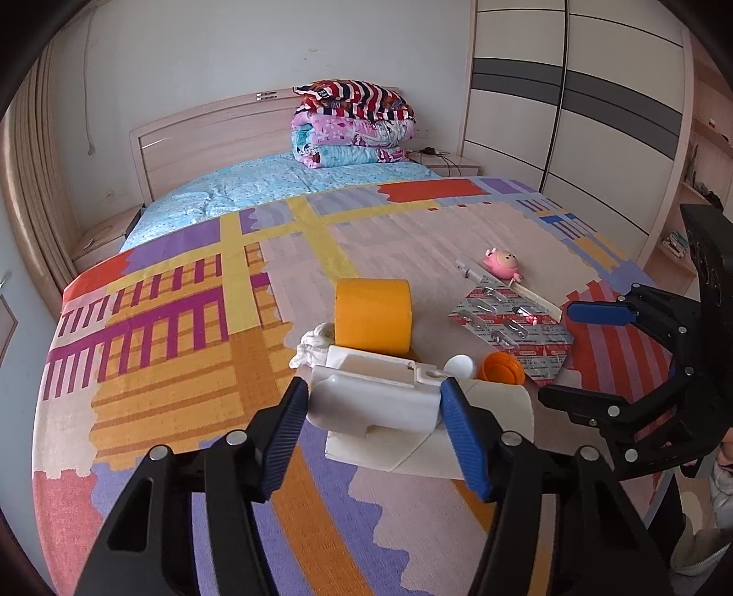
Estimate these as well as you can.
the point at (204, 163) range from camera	132.7 cm
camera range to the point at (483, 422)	8.2 cm
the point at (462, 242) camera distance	28.2 cm
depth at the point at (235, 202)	101.7 cm
